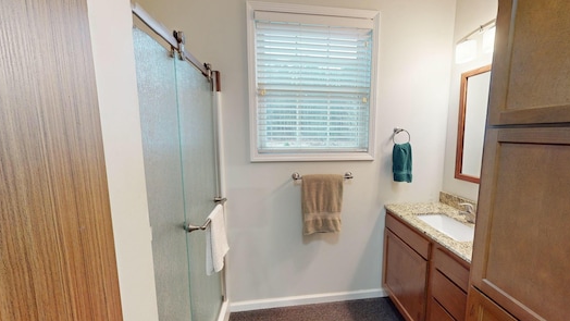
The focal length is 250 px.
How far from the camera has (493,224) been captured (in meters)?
0.91

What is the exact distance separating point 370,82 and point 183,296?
1.87 m

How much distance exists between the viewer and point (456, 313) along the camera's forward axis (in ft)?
4.19

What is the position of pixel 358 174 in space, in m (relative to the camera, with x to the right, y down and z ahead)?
(0.62, 0.12, 2.06)

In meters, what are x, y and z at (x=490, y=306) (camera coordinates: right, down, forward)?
(0.80, 0.57, 0.92)

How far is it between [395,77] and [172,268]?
1.96 metres

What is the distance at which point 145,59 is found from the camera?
37.6 inches

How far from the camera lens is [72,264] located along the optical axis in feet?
1.41

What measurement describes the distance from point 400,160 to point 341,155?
0.48 m

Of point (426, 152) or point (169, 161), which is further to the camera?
point (426, 152)

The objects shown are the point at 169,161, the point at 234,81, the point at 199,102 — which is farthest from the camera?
the point at 234,81

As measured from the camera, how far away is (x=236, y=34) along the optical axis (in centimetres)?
187

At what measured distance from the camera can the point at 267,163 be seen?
202 centimetres

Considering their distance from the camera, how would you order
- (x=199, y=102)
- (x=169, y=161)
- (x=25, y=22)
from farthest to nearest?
(x=199, y=102) > (x=169, y=161) > (x=25, y=22)

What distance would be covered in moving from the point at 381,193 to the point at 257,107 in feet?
4.05

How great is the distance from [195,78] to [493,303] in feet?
5.80

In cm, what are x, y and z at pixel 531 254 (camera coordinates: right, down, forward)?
(81, 31, 77)

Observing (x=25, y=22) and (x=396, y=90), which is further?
(x=396, y=90)

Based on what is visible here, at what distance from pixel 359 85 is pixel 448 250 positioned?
51.9 inches

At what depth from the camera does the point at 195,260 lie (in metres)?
1.48

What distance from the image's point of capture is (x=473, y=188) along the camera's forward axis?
1.76 m

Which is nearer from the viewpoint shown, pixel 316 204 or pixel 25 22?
pixel 25 22

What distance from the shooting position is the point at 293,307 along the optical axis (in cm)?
216
